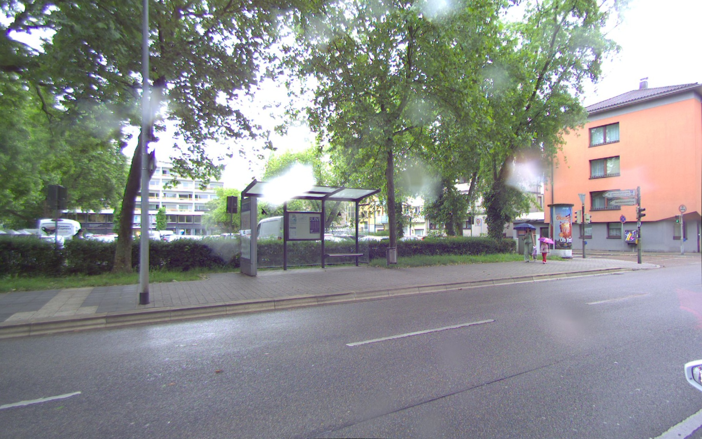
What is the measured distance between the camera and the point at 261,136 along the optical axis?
13597 millimetres

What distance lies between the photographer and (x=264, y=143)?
45.0 ft

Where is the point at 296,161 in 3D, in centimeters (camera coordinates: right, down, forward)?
(-638, -652, 4012)

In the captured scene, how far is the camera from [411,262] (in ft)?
46.0

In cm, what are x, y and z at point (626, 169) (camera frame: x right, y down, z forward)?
(2277, -422, 3004)

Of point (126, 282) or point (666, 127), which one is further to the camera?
point (666, 127)

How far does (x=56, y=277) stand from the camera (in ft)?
31.8

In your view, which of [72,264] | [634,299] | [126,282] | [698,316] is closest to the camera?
[698,316]

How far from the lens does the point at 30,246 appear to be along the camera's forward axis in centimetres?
1082

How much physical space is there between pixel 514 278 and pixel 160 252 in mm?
11961

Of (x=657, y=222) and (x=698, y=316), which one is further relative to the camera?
(x=657, y=222)

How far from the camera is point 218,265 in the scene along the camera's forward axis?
13270mm

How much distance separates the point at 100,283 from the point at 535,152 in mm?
17946

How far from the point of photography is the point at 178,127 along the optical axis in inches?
593

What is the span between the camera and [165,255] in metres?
12.4

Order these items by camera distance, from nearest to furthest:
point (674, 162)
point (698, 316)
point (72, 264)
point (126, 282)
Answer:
point (698, 316) < point (126, 282) < point (72, 264) < point (674, 162)

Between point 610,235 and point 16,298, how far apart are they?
3767 cm

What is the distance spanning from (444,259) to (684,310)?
8.71 meters

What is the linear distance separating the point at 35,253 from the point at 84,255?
1.19 metres

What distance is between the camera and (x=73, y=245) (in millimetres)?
11173

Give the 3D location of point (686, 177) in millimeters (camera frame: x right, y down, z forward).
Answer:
(24854, -3183, 26909)

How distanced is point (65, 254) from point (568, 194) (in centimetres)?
3708

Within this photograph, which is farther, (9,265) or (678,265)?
(678,265)
